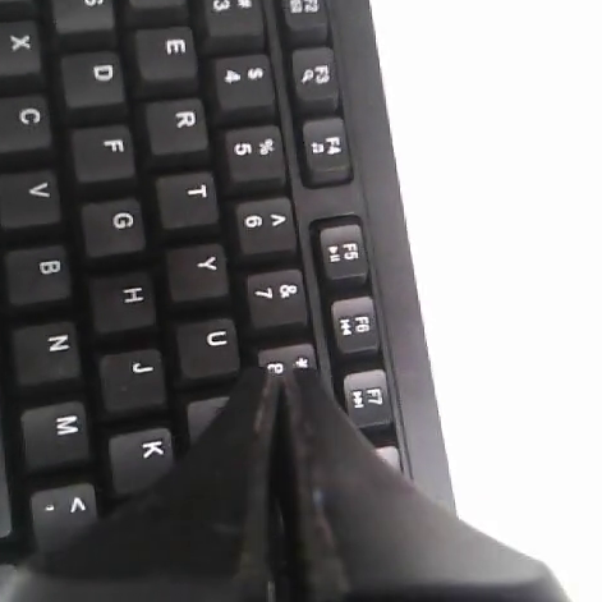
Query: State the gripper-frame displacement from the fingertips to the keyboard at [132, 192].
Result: left by 1.4in, then up by 1.4in, then forward by 2.2in
